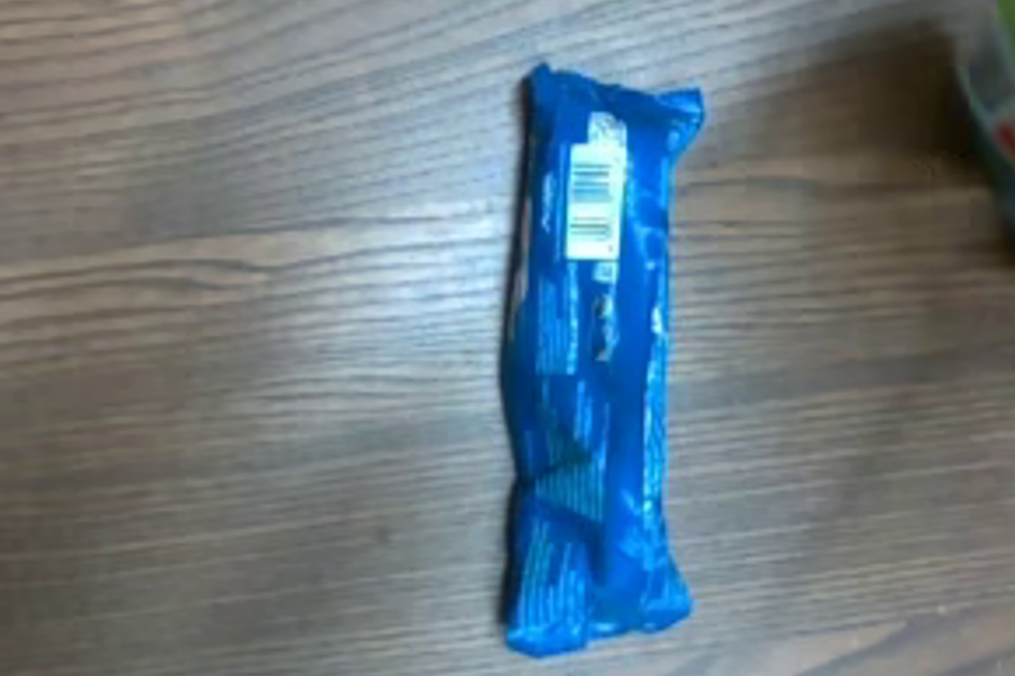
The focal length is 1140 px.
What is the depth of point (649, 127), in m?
0.372
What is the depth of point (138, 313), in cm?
38.5
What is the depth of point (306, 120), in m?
0.392
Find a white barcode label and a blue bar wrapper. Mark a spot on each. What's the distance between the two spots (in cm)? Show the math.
White barcode label: pixel (593, 159), depth ≈ 37.0 cm
Blue bar wrapper: pixel (593, 586), depth ≈ 36.8 cm
Gap across the image ≈ 13.8 cm
Depth gap = 37.0 - 36.8 = 0.2 cm
Total distance = √(gap across the image² + depth gap²) = √(13.8² + 0.2²) = 13.8 cm
